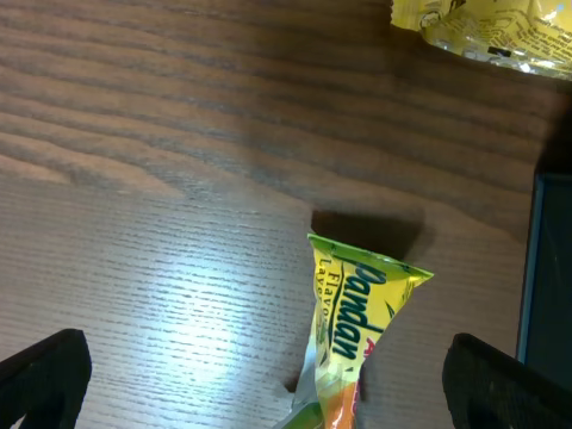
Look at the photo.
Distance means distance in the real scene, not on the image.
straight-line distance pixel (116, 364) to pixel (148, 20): 0.179 m.
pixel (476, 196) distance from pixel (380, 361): 0.097 m.
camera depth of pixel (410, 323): 0.202 m.
